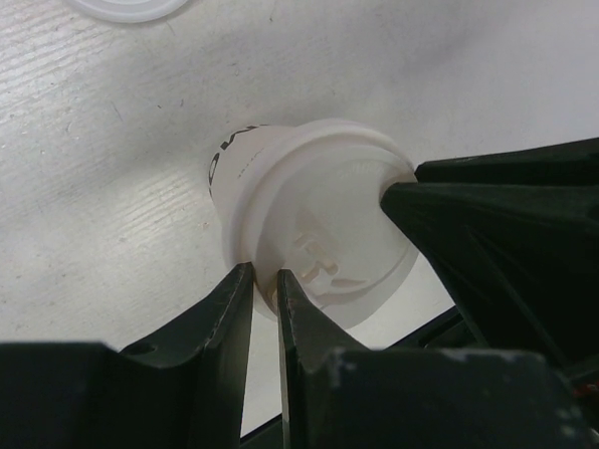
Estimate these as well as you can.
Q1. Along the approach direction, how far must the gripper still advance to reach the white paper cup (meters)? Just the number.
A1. 0.018

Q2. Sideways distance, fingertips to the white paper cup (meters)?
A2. right 0.011

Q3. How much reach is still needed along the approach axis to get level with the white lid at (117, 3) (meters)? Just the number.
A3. 0.124

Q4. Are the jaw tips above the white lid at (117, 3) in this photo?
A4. no

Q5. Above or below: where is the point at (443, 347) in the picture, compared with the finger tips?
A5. below

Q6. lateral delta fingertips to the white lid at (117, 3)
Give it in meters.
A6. left 0.075

